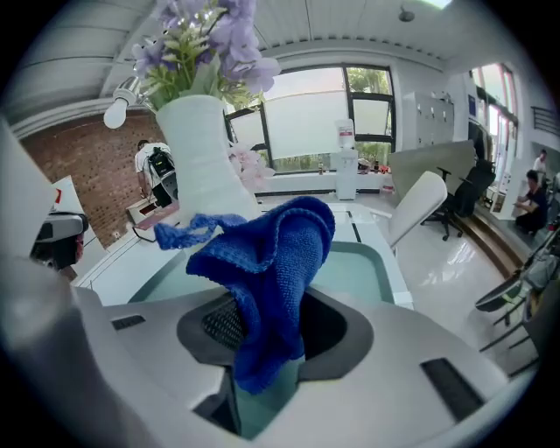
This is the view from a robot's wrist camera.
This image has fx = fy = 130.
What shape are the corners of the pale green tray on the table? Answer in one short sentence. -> The tray's corners are rounded.
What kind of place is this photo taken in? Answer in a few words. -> An indoor workspace
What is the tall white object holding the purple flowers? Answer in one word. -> Vase
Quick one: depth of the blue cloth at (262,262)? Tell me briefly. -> The camera is 0.080 m from the blue cloth at (262,262).
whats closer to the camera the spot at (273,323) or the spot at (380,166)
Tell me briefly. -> Closer: the spot at (273,323)
